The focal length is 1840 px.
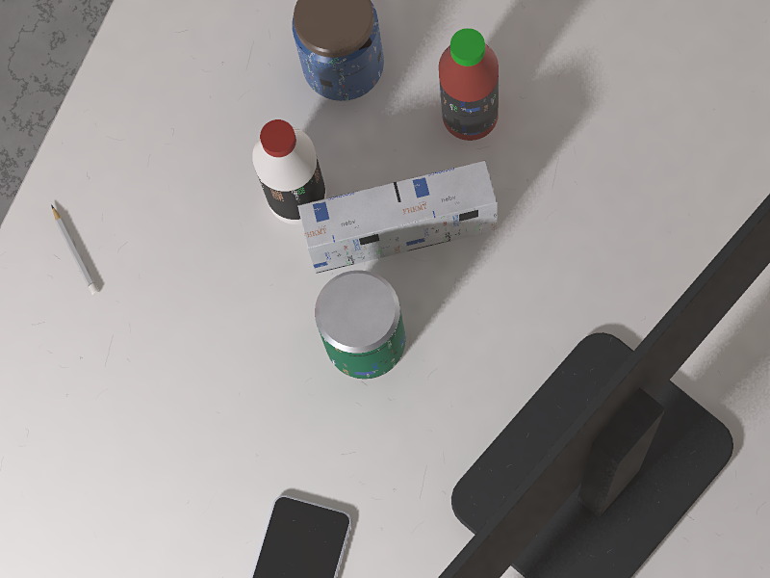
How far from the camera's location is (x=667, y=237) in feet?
5.586

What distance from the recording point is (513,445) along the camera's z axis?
1.649 metres

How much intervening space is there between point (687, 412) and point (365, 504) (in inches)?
11.81

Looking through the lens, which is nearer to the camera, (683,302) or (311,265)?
(683,302)

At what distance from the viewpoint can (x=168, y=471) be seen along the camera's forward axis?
1.671 metres

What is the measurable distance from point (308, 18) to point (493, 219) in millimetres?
246

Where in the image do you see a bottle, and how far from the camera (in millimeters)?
[287,170], 1603 millimeters

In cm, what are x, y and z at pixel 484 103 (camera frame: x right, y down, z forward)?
(9.0, -16.7, 165.7)

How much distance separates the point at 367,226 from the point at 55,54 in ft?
3.559

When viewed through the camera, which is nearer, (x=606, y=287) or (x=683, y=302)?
(x=683, y=302)

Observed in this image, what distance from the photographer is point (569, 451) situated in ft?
4.238

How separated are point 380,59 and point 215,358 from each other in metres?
0.320

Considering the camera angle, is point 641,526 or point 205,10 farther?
point 205,10

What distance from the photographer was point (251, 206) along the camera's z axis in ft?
5.690

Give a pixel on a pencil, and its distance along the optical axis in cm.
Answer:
(75, 252), 172.4 cm

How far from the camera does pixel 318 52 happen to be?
65.07 inches

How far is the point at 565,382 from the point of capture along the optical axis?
1661mm

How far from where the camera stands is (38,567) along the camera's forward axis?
5.427 feet

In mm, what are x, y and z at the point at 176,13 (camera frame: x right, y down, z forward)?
(-203, -267, 1792)
